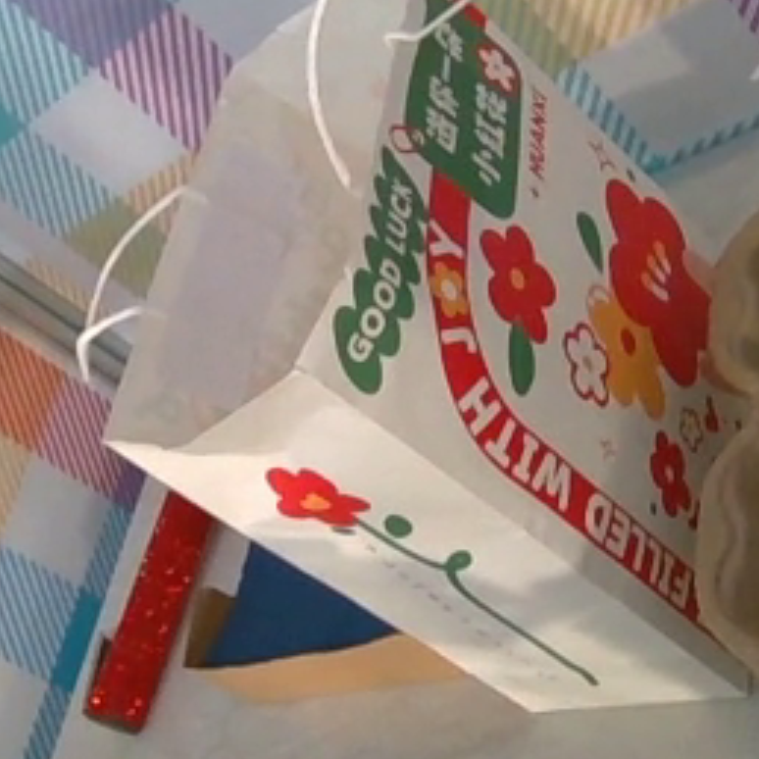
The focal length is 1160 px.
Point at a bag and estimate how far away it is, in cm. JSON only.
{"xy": [419, 375], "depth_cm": 37.6}
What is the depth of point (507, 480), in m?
0.400
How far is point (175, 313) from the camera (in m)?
0.466
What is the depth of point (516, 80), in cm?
45.6
